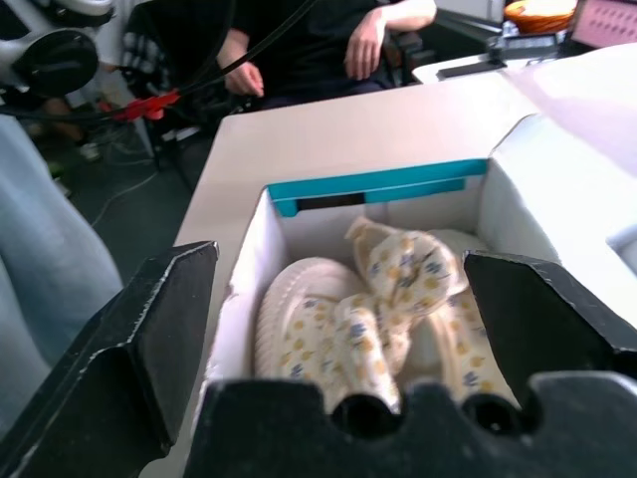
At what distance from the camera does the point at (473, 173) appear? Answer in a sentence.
The point at (473, 173) is at a depth of 25.8 cm.
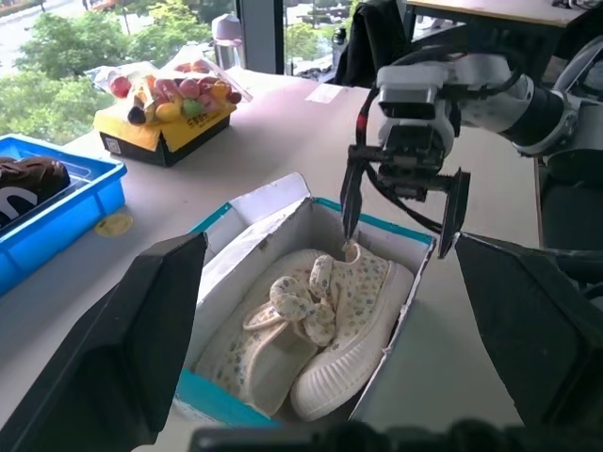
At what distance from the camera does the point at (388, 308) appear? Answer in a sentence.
The point at (388, 308) is at a depth of 30.8 cm.
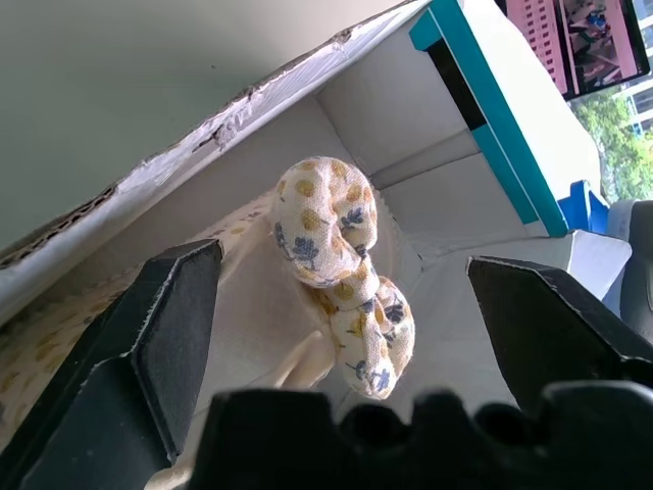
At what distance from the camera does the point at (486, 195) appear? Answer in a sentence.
The point at (486, 195) is at a depth of 23.0 cm.
